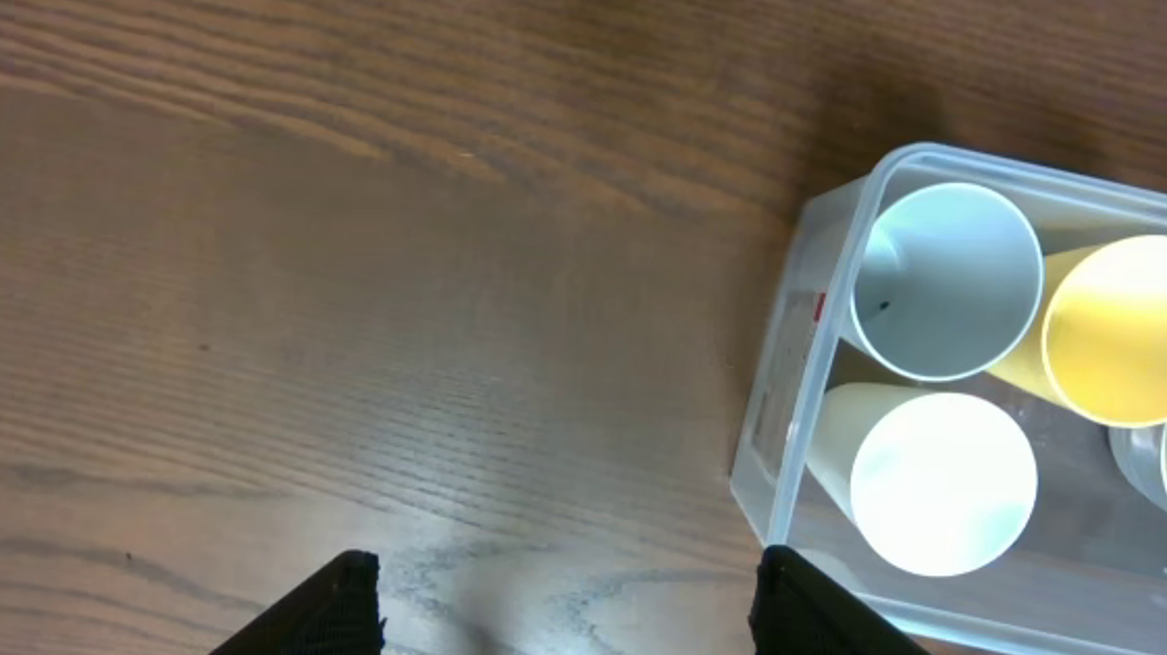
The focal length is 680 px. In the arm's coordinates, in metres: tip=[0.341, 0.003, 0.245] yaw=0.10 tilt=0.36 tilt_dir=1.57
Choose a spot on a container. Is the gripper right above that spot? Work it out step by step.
Container: pixel (1076, 604)
Going straight down, the gripper lands at: (530, 359)
Gap right in the image ~ 0.308 m
Gap up in the image ~ -0.135 m
Image right, in the arm's axes = (cos(yaw), sin(yaw)) = (cos(0.10), sin(0.10)) = (0.995, 0.100)
Image up, in the arm's axes = (-sin(yaw), cos(yaw)) = (-0.100, 0.995)
Move = gap right * image right + gap up * image up = 0.308 * (0.995, 0.100) + (-0.135) * (-0.100, 0.995) = (0.320, -0.104) m
Target = tip + move = (0.341, 0.003) + (0.320, -0.104) = (0.661, -0.101) m
Distance to move = sqrt(0.320**2 + (-0.104)**2) = 0.336 m
Lined up (within 0.02 m)? 0.336 >= 0.02, so no
